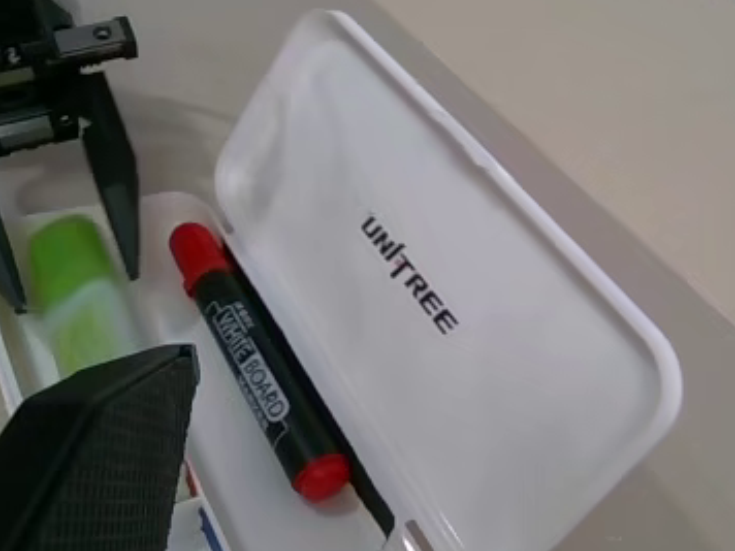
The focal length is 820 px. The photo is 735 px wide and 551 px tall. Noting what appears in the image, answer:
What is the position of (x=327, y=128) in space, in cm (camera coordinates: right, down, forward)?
(-1.2, -4.6, 26.1)

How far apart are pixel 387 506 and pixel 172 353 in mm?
153

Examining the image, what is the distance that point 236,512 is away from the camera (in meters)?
0.24

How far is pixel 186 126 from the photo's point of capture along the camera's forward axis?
38.0 centimetres

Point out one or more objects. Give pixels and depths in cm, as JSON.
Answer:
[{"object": "glossy white plastic pencil case", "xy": [444, 347], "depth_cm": 22.1}]

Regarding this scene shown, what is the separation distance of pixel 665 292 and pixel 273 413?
192 millimetres

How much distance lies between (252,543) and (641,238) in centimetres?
24.0

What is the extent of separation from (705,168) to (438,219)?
27.5 cm

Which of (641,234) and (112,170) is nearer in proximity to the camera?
(112,170)

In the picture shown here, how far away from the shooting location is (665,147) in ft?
1.49

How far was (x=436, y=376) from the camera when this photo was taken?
0.731ft

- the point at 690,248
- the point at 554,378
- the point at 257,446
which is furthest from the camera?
the point at 690,248

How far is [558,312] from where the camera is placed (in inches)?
7.58

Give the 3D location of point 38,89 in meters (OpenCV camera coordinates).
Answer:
(-0.111, -0.063, 0.284)

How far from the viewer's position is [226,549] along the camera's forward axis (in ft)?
0.74

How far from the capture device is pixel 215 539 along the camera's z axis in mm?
228

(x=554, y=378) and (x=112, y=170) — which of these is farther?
(x=112, y=170)

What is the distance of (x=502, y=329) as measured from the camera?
20.6cm
